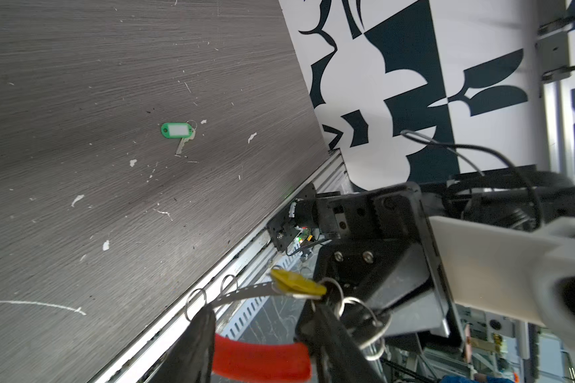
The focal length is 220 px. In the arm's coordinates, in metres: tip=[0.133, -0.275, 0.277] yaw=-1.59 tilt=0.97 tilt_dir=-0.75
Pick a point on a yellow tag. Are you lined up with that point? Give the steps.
Yellow tag: at (291, 282)
Going straight down, the gripper lands at: (113, 267)
Offset right in the picture: about 0.032 m
Offset up in the picture: about 0.010 m, ignoring height (the point only appears below the landing spot because of the viewpoint)
Picture right, in the arm's axes = (cos(yaw), sin(yaw)) = (cos(-1.59), sin(-1.59)) = (-0.019, -1.000)
Picture up, in the arm's axes = (-sin(yaw), cos(yaw)) = (1.000, -0.019)
Move = offset right * picture right + offset up * picture up = 0.032 * (-0.019, -1.000) + 0.010 * (1.000, -0.019) = (0.009, -0.032) m
Goal = tip + move = (0.133, -0.275) + (0.009, -0.032) = (0.142, -0.307) m
Length of the move = sqrt(0.009^2 + (-0.032)^2) = 0.033 m
Lined up (within 0.02 m)? 0.033 >= 0.02, so no
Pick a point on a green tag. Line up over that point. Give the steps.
Green tag: at (173, 129)
Going straight down, the gripper lands at: (113, 267)
Offset right in the picture: about 0.059 m
Offset up in the picture: about 0.188 m
Picture right, in the arm's axes = (cos(yaw), sin(yaw)) = (cos(-1.59), sin(-1.59)) = (-0.019, -1.000)
Picture up, in the arm's axes = (-sin(yaw), cos(yaw)) = (1.000, -0.019)
Move = offset right * picture right + offset up * picture up = 0.059 * (-0.019, -1.000) + 0.188 * (1.000, -0.019) = (0.187, -0.063) m
Goal = tip + move = (0.133, -0.275) + (0.187, -0.063) = (0.320, -0.338) m
Length of the move = sqrt(0.187^2 + (-0.063)^2) = 0.197 m
Lined up already (within 0.02 m)? 0.197 >= 0.02, so no
